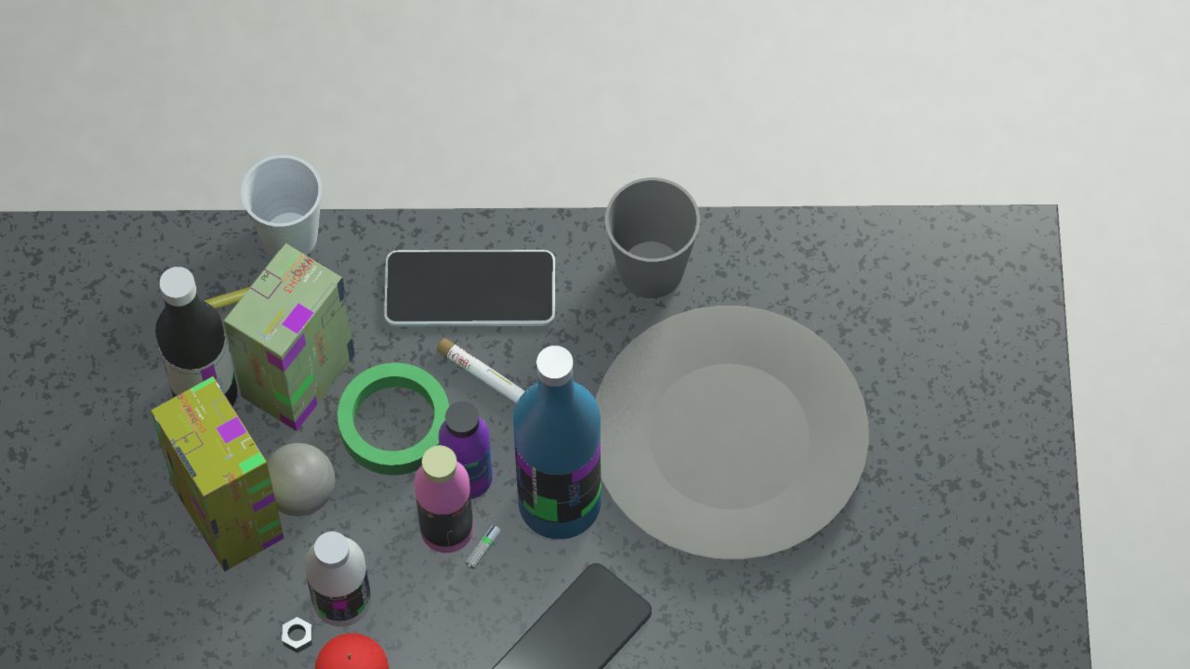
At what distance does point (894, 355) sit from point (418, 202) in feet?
3.069

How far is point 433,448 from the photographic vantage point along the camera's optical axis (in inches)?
116.71

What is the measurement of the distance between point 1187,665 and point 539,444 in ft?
3.543

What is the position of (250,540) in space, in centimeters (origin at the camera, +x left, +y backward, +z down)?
(31.1, -305.4, 18.6)

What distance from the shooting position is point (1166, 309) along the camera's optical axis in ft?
12.754

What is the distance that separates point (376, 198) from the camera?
3954mm

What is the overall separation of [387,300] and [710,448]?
338mm

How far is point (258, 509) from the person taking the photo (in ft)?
9.871

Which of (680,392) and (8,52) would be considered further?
(8,52)

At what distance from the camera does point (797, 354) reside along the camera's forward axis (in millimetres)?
3159

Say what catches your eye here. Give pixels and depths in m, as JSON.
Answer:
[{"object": "battery", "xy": [482, 546], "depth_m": 3.079}, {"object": "cup", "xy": [284, 203], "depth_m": 3.221}]

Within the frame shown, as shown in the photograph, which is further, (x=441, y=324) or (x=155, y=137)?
(x=155, y=137)

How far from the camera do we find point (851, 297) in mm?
3198

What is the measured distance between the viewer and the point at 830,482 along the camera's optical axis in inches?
122.14

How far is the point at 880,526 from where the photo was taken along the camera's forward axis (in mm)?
3097

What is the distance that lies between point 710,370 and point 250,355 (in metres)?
0.435

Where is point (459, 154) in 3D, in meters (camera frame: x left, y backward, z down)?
(0.159, -3.979, -0.211)
